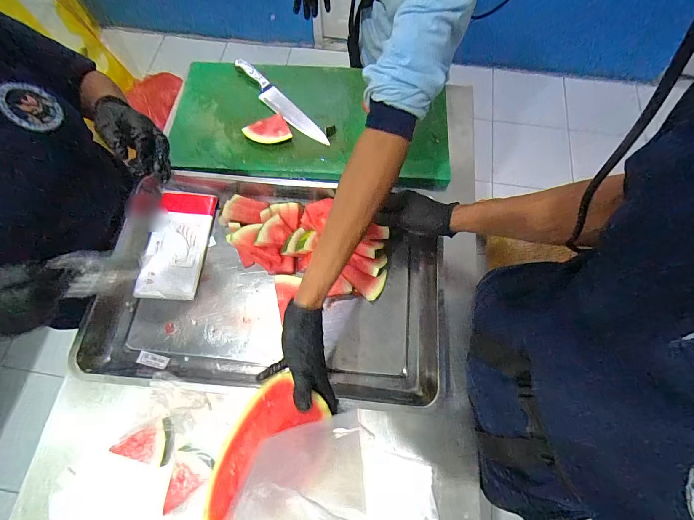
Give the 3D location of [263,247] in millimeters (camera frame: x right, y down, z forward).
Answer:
(-146, -22, 589)

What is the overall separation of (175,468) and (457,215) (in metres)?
0.570

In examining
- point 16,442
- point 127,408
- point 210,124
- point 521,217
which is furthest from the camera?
point 16,442

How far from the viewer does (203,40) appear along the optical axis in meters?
2.248

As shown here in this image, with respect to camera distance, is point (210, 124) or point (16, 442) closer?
point (210, 124)

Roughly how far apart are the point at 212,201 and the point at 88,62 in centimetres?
30.3

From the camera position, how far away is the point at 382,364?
0.570 metres

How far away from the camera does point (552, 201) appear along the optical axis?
0.441 m

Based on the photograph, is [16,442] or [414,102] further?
[16,442]

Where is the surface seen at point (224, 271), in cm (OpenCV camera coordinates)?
(-23.3, 2.1, 63.7)

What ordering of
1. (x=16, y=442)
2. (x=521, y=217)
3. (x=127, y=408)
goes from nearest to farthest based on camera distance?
(x=521, y=217) → (x=127, y=408) → (x=16, y=442)

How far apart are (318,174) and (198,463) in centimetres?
55.0

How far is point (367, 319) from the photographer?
1.983ft

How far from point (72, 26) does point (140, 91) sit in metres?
0.394

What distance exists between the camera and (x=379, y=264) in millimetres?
578

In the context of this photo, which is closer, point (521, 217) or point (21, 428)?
point (521, 217)

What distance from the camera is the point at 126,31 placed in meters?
2.173

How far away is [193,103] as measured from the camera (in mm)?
756

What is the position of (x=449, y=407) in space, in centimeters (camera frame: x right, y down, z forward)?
(16.7, 24.0, 54.4)

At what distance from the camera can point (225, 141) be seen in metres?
0.716

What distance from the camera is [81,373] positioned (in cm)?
52.3

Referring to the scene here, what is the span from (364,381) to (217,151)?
54.7cm

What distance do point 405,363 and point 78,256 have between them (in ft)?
1.585
